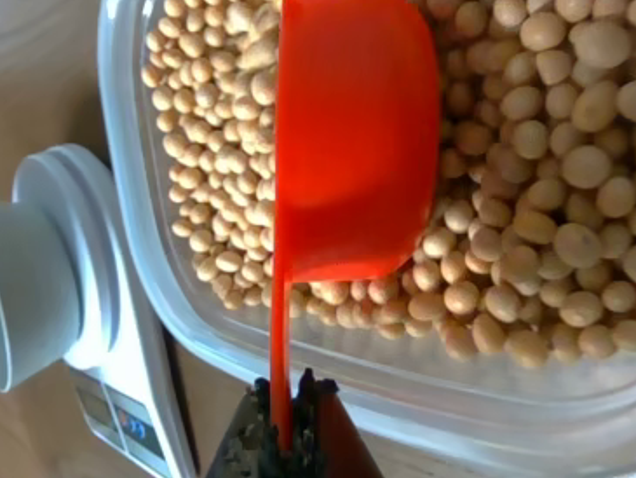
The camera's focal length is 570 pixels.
[INFO] the spot at 342,464 depth from viewpoint (millimetres): 67
[INFO] the spot at 628,116–the spot at 93,239 distance (millimetres): 277
[INFO] Euclidean distance the spot at 450,184 to the spot at 331,103 (millimetres): 36
[INFO] the spot at 342,464 to the spot at 44,323 dist (millimetres): 283
[INFO] camera-to-spot at 450,184 distance (millimetres): 119
[INFO] farther object (the spot at 121,388 | the spot at 628,116): spot at 121,388
